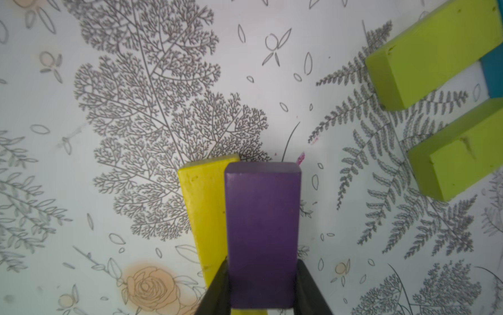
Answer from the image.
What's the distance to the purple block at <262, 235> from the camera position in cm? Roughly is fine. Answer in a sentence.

It's about 8 centimeters away.

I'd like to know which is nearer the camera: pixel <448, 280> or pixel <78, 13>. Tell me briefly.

pixel <78, 13>

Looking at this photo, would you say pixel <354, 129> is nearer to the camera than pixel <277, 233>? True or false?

false

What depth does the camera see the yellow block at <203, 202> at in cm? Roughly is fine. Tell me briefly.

Estimated at 9 centimeters.

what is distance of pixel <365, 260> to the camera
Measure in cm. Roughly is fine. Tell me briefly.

12 centimeters from the camera.

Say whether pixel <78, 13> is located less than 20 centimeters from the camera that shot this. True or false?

true

